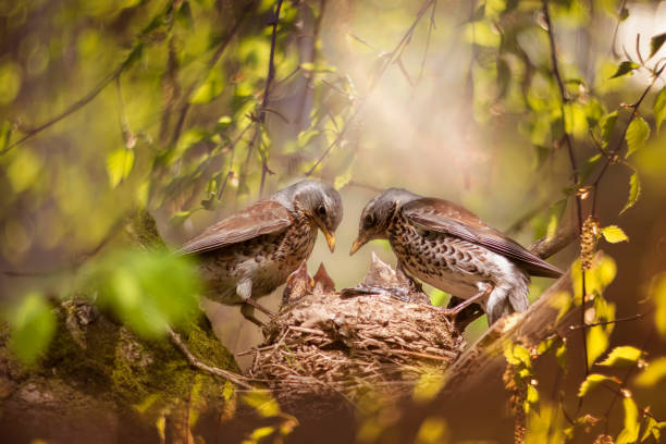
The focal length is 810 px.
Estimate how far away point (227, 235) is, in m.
0.636
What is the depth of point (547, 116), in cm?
56.0
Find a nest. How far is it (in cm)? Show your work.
Position in the image: (353, 340)
Endpoints: (253, 350), (453, 327)
Size in pixels = sqrt((453 - 253)**2 + (350 - 327)**2) = 201 px
Real size ~ 15.5 cm
Depth = focal length * real size / size in pixels = 810 * 15.5 / 201 = 62.5 cm
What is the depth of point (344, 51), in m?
0.564
